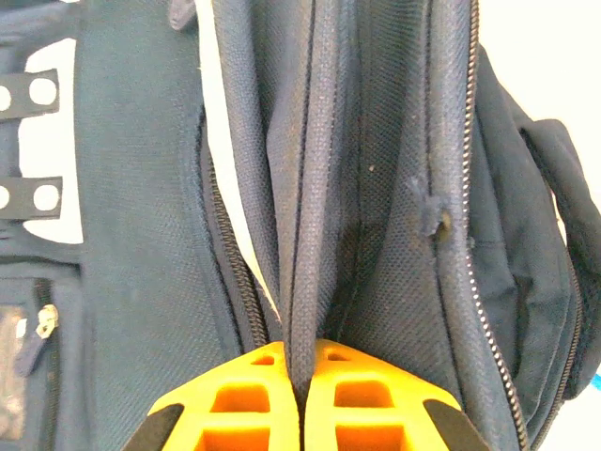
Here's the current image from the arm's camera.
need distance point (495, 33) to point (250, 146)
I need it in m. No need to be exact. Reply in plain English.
Point (250, 146) lies at a distance from point (495, 33) of about 0.25 m.
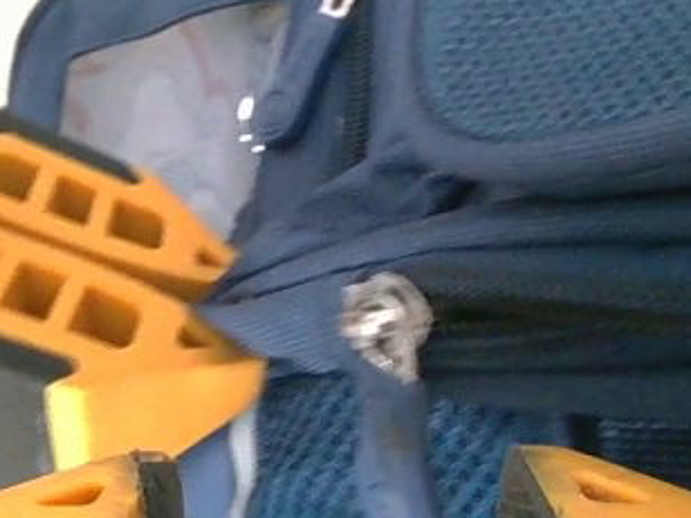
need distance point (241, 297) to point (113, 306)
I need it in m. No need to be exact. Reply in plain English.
Point (113, 306) lies at a distance from point (241, 297) of about 0.02 m.
